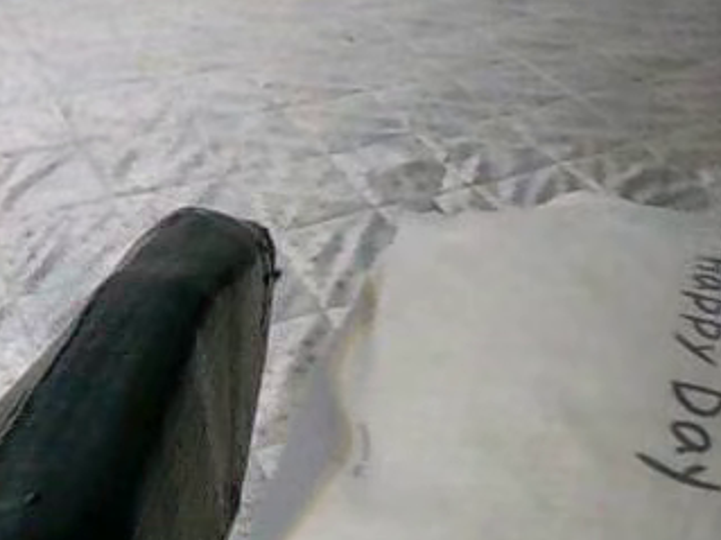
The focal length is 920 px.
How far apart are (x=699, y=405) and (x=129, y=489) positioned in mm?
356

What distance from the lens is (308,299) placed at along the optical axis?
657mm

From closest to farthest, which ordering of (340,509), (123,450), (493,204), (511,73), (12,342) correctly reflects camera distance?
1. (123,450)
2. (340,509)
3. (12,342)
4. (493,204)
5. (511,73)

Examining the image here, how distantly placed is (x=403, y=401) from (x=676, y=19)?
2.652 ft

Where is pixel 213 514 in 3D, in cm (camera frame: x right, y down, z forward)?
(-1.2, 2.1, 8.3)

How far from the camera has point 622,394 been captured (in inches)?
15.07

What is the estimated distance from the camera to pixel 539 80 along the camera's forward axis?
91.2 cm

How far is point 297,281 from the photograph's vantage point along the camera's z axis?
672 millimetres

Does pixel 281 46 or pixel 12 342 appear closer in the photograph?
pixel 12 342

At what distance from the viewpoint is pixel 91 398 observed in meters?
0.067

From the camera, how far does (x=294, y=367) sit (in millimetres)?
606

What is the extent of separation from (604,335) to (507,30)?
2.166 ft

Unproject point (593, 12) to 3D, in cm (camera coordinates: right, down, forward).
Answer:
(27.2, -30.0, 103.8)

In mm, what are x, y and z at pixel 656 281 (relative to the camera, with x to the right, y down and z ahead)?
(145, 6, 443)

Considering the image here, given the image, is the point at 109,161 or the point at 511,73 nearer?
the point at 109,161

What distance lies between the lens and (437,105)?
87.2 centimetres

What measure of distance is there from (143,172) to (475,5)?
47.4 centimetres

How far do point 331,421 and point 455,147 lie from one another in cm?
43.9

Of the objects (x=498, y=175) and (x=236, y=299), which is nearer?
(x=236, y=299)

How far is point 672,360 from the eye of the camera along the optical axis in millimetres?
401

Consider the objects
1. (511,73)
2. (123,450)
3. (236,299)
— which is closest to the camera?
(123,450)

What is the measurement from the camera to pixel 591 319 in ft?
1.361

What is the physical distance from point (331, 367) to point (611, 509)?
169 mm
